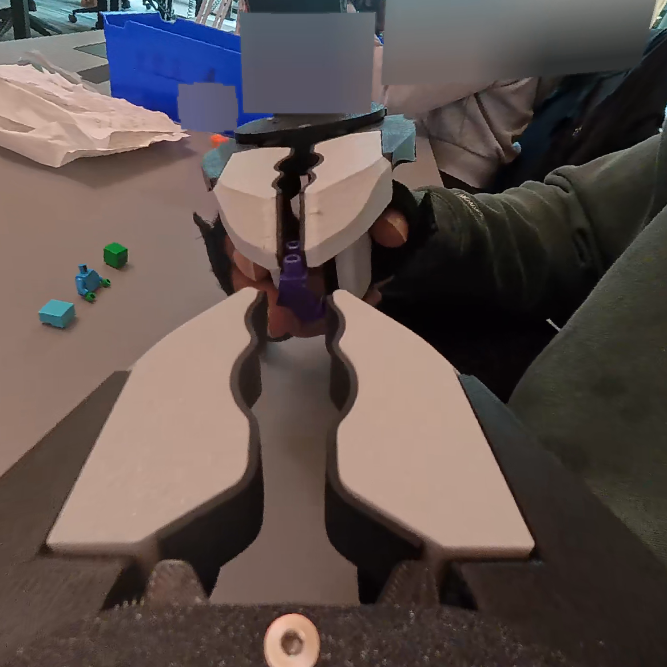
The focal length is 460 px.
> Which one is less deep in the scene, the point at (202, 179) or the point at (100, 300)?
the point at (100, 300)
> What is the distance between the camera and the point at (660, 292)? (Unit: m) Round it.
0.23 meters
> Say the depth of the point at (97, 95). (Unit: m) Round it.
0.55 meters
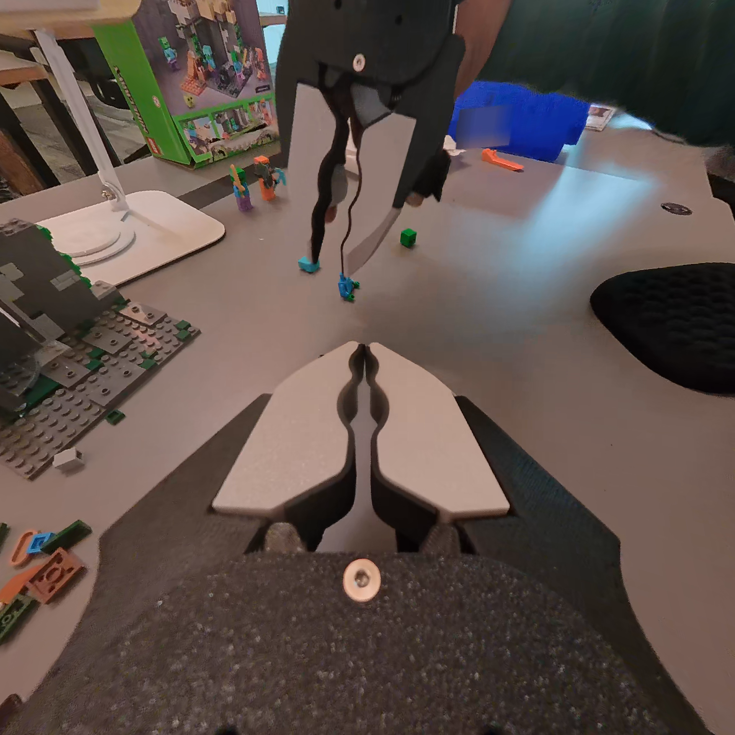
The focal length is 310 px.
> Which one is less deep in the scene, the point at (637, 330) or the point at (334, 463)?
the point at (334, 463)
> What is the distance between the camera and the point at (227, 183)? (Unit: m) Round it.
0.42 meters
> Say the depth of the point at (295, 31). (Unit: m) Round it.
0.15 meters
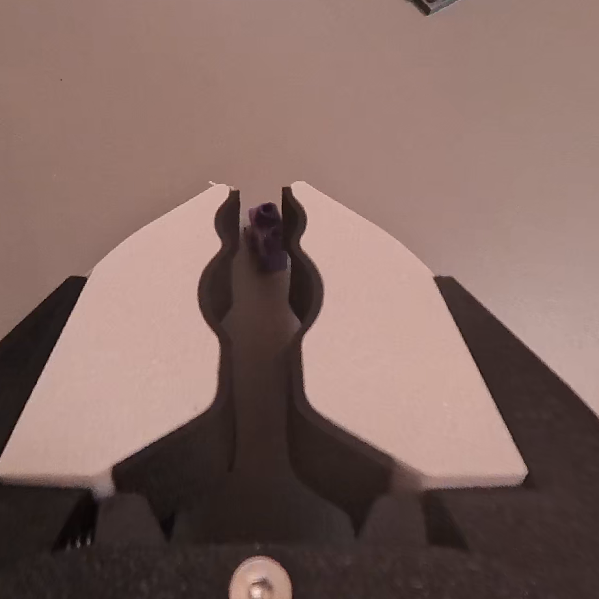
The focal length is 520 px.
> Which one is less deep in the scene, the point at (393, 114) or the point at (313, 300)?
the point at (313, 300)
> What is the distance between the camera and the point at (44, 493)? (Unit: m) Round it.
0.06 meters
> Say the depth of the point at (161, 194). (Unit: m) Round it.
0.16 meters
